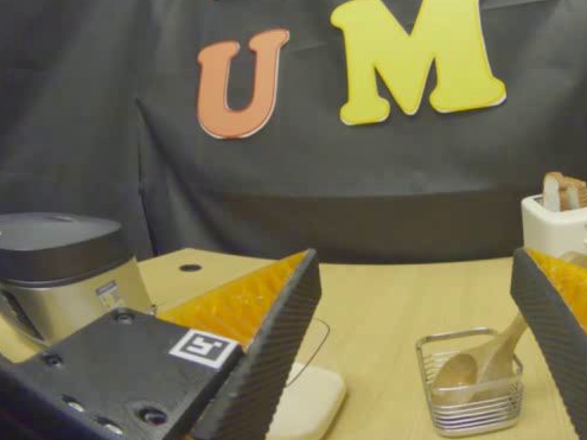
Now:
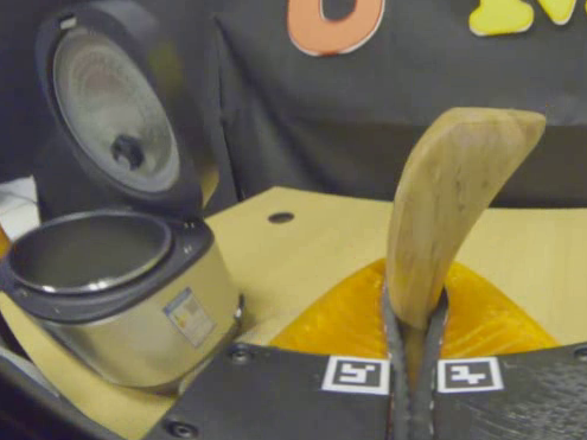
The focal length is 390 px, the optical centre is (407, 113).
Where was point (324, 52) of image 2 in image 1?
[226, 136]
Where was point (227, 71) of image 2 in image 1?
[146, 148]
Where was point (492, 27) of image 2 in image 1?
[358, 118]
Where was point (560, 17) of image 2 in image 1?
[410, 108]
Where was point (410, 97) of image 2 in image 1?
[296, 175]
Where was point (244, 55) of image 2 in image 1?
[161, 134]
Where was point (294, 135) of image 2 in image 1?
[203, 206]
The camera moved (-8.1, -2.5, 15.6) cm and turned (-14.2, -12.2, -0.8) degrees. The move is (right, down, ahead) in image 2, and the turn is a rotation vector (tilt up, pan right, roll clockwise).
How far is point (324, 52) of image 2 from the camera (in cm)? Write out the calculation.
Same point in image 1: (226, 136)
Lens distortion: too large to triangulate
Depth by eye ≈ 87.9 cm
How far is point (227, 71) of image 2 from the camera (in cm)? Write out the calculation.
Same point in image 1: (146, 148)
Lens distortion: too large to triangulate
Depth by eye ≈ 106.7 cm
